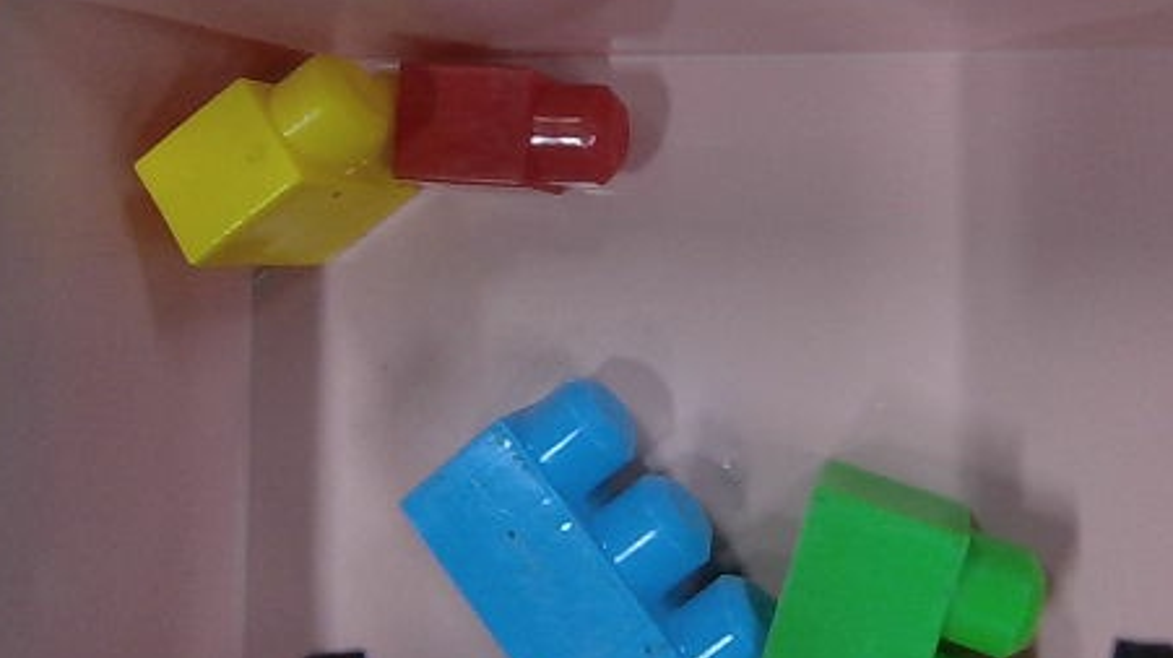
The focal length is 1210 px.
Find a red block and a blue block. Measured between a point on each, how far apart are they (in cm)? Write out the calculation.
Red block: pixel (472, 120), depth ≈ 30.9 cm
Blue block: pixel (576, 573), depth ≈ 30.4 cm
Gap in the image plane ≈ 11.7 cm
Depth gap = 30.9 - 30.4 = 0.5 cm
Total distance = sqrt(gap in the image plane^2 + depth gap^2) = sqrt(11.7^2 + 0.5^2) = 11.7 cm
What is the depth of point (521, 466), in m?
0.31
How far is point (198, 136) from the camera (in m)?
0.30
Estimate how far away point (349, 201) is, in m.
0.32
